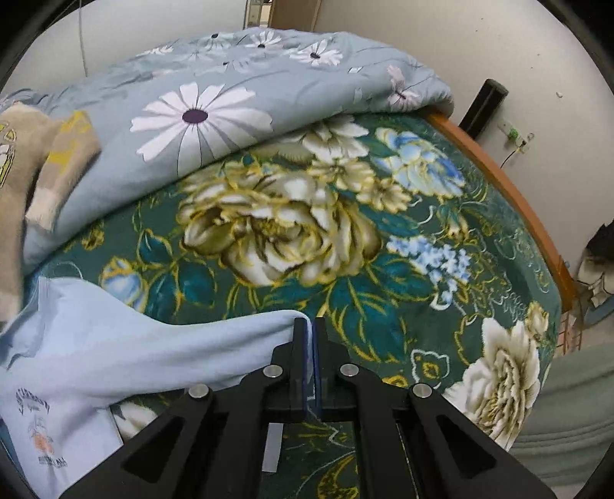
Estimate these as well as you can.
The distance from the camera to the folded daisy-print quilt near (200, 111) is 26.2 cm.
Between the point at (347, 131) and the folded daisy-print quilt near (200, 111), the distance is 25.4 cm.
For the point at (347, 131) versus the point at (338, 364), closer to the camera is the point at (338, 364).
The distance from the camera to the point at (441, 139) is 44.1 cm.
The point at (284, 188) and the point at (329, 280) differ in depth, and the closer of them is the point at (329, 280).
